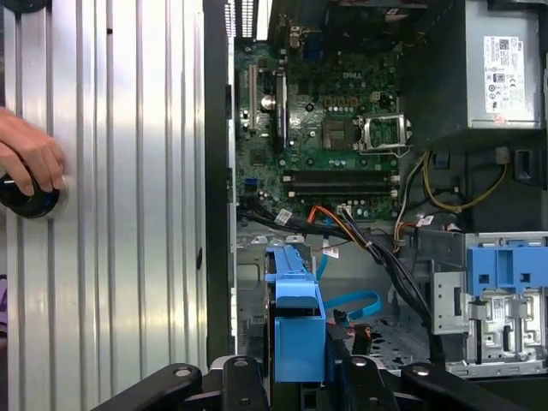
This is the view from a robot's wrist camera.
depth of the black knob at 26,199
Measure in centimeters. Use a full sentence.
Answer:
The camera sees the black knob at 26,199 at a depth of 40.7 cm.
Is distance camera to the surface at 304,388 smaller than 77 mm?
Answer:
Nope
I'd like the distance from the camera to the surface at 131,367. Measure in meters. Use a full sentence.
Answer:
The surface at 131,367 lies at roughly 0.464 m from the camera.
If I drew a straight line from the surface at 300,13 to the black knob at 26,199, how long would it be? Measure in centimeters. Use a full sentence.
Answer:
Measured point to point, the surface at 300,13 and the black knob at 26,199 are 39.4 cm apart.
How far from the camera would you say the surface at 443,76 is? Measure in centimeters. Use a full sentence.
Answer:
In this image, the depth of the surface at 443,76 is roughly 37.5 cm.
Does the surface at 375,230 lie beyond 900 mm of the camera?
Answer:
Nope
